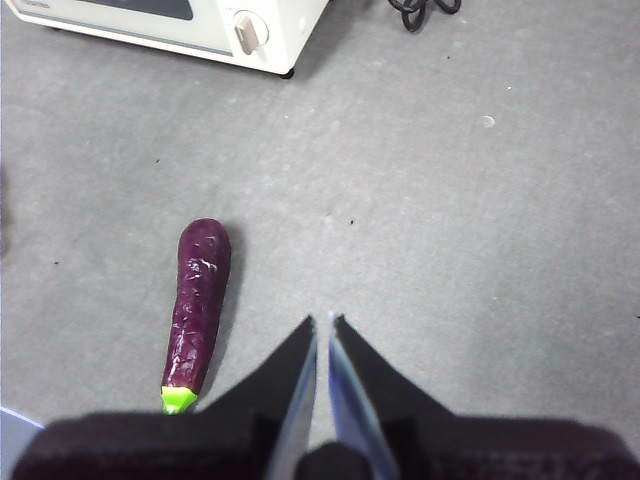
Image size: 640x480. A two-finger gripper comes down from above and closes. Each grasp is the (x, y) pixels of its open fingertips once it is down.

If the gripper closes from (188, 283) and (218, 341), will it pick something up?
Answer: No

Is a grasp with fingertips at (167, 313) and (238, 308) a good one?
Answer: Yes

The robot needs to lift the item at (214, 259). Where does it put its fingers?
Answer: [[166, 307], [242, 309]]

